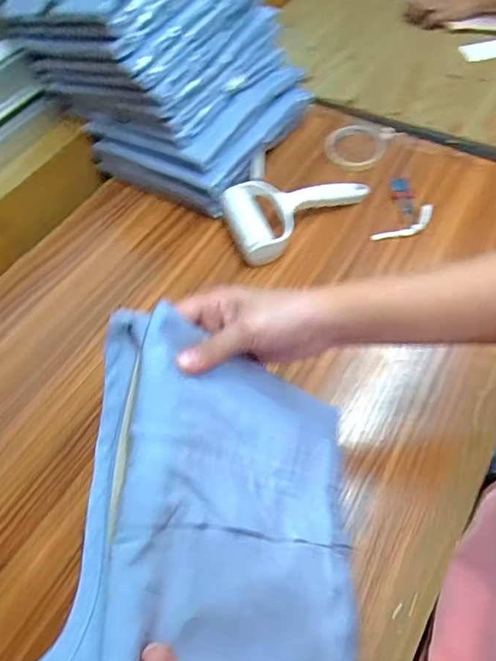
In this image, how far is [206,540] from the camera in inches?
11.89

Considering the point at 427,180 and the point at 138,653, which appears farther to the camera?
the point at 427,180

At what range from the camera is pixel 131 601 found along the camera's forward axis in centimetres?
25.9

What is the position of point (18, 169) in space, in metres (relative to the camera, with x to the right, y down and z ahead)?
(-0.295, -0.208, 0.661)

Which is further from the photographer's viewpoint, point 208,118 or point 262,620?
point 208,118

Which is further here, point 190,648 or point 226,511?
point 226,511

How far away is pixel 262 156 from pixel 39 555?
549 millimetres

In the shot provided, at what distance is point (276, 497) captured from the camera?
0.37m

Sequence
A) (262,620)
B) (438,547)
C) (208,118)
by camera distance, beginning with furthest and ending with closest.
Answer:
1. (208,118)
2. (438,547)
3. (262,620)

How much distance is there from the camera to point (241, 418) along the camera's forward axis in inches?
14.08

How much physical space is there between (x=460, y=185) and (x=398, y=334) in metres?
0.42

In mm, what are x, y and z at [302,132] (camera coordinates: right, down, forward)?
(89, -321, 803)

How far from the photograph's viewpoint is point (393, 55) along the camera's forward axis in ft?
2.95

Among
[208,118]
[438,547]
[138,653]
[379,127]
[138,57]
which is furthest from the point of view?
[379,127]

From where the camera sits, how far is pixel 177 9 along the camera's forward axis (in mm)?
581

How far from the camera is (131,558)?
0.27 m

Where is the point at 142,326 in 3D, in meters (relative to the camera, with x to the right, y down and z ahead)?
(-0.066, -0.003, 0.324)

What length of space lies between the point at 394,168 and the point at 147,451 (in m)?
0.60

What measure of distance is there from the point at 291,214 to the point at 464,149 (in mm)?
299

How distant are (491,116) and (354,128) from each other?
0.681ft

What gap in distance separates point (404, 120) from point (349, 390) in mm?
466

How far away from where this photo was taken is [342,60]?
86.0 centimetres

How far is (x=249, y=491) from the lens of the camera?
0.35 m
